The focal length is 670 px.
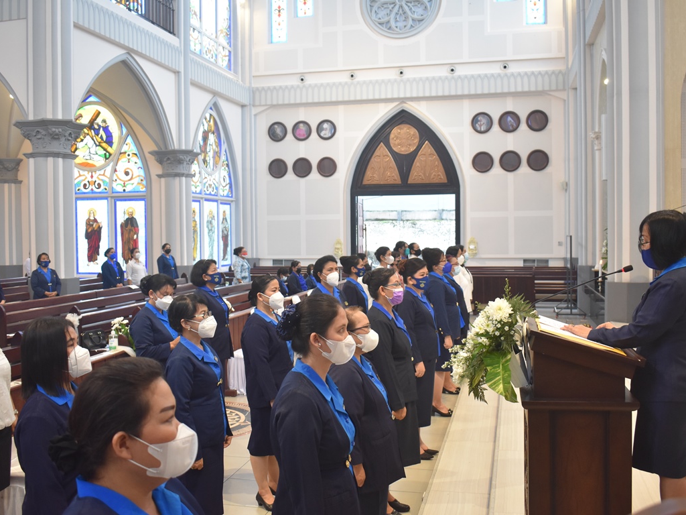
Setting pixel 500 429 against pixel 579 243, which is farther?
pixel 579 243

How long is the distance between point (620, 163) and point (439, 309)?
3.80 meters

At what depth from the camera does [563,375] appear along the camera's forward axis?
2.95m

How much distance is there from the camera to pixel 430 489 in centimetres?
484

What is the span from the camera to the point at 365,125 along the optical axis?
2022 cm

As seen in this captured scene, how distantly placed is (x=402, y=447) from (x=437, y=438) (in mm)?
1921

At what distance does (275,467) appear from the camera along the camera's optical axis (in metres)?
5.01

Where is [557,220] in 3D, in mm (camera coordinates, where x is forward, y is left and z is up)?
(19241, -6072, 1036)

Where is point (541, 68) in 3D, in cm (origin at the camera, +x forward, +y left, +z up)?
(1901, -557, 529)

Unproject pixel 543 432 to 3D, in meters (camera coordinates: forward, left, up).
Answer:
(2.96, -0.88, -0.76)

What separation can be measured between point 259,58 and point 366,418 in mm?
18901

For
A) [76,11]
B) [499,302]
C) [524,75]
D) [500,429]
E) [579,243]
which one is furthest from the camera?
[524,75]

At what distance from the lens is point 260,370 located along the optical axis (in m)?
4.54

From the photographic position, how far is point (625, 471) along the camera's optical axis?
9.58ft

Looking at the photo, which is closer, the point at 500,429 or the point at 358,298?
the point at 500,429

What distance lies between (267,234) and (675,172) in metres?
14.0

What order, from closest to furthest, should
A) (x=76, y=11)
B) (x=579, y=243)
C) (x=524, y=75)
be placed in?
(x=76, y=11), (x=579, y=243), (x=524, y=75)

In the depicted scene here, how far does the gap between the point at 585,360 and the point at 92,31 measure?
1286 centimetres

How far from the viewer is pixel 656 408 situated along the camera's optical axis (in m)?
3.07

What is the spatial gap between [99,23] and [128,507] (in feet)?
44.8

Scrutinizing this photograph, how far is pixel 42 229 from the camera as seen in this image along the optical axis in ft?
39.6

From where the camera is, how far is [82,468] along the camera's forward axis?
166 centimetres
